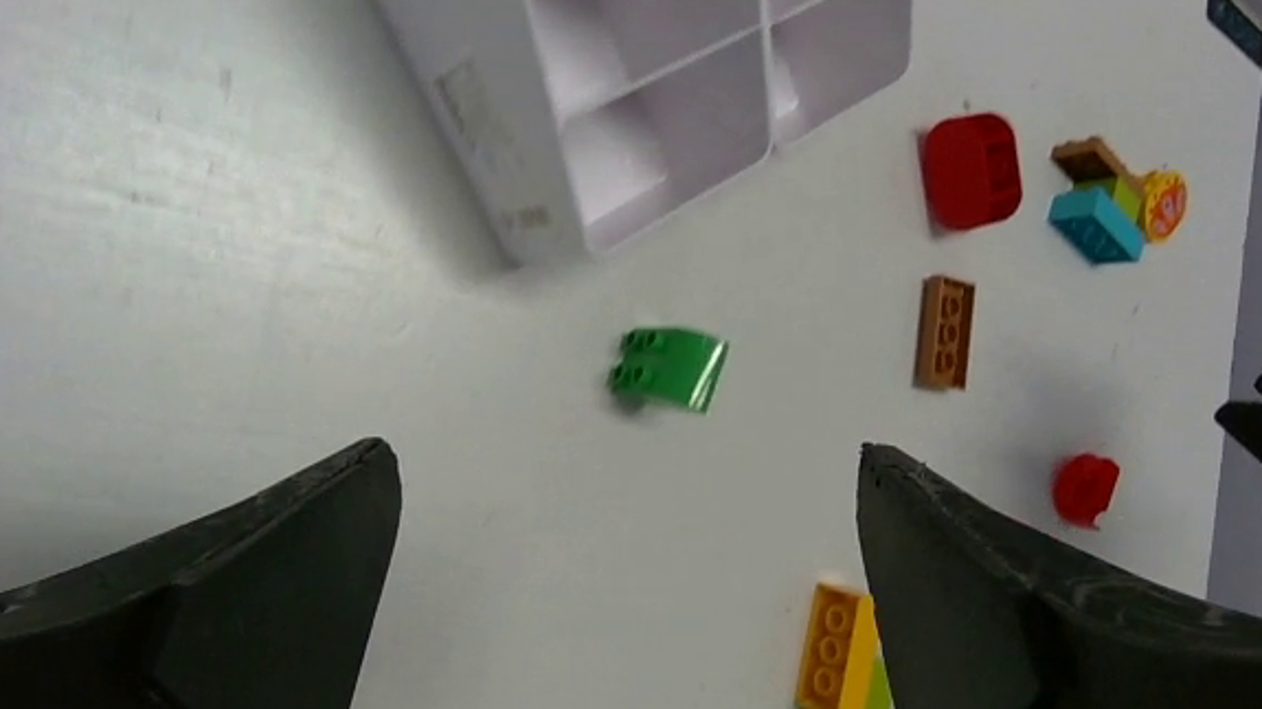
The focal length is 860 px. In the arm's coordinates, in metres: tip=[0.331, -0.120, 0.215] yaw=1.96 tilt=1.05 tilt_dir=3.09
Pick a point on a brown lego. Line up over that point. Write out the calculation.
Brown lego: pixel (947, 308)
Going straight down, the gripper lands at: (314, 420)
Offset right in the picture ≈ 0.341 m
Offset up in the picture ≈ 0.055 m
Picture right, in the arm's axes = (cos(yaw), sin(yaw)) = (cos(1.96), sin(1.96)) = (-0.379, 0.925)
Picture up, in the arm's axes = (-sin(yaw), cos(yaw)) = (-0.925, -0.379)
Move = offset right × picture right + offset up × picture up = 0.341 × (-0.379, 0.925) + 0.055 × (-0.925, -0.379) = (-0.180, 0.295) m
Goal = tip + move = (0.331, -0.120) + (-0.180, 0.295) = (0.151, 0.175) m
Distance to move = √((-0.180)² + 0.295²) = 0.346 m
Lined up before moving (within 0.02 m)? 0.346 ≥ 0.02, so no
